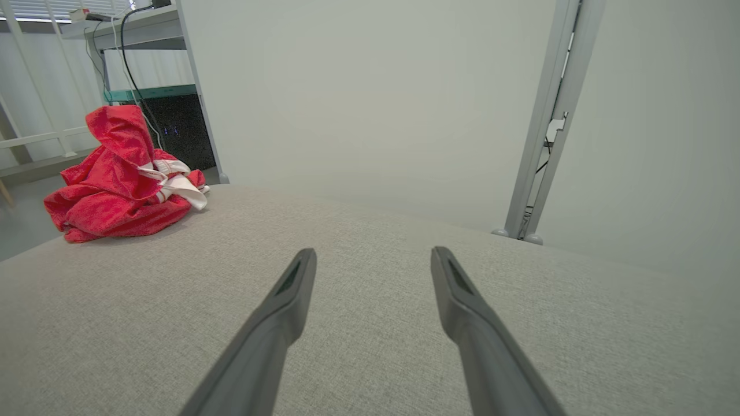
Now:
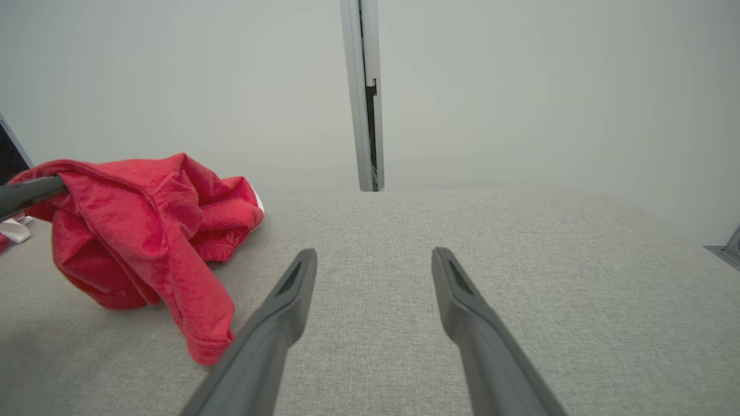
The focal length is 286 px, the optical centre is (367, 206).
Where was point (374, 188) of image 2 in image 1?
[520, 232]
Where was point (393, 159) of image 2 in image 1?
[559, 207]
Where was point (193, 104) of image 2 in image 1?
[356, 109]
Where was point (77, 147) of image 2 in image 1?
[247, 127]
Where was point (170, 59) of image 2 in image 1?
[348, 63]
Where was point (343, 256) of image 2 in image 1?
[551, 355]
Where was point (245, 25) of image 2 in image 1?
[432, 38]
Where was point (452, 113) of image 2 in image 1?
[662, 171]
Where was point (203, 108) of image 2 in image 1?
[364, 114]
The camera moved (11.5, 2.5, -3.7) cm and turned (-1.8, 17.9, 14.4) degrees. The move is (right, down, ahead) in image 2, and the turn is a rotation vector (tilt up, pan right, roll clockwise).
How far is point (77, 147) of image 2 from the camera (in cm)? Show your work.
Same point in image 1: (247, 127)
Lens distortion: too large to triangulate
Depth by eye: about 74.2 cm
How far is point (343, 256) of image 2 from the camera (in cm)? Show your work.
Same point in image 1: (551, 355)
Lens distortion: small
Corrected for the turn = (551, 355) rotated by (1.8, -17.9, -14.4) degrees = (466, 291)
Shift in x = 466 - 343 = 123 px
Pixels from centre = 466 - 367 = 99 px
Depth = (focal length * move right - pixels from centre * move ahead) / shift = (286 * 11.5 - 99 * (-3.7)) / 123 = (3289 - (-366.3)) / 123 = 3655.3 / 123 = 29.7 cm
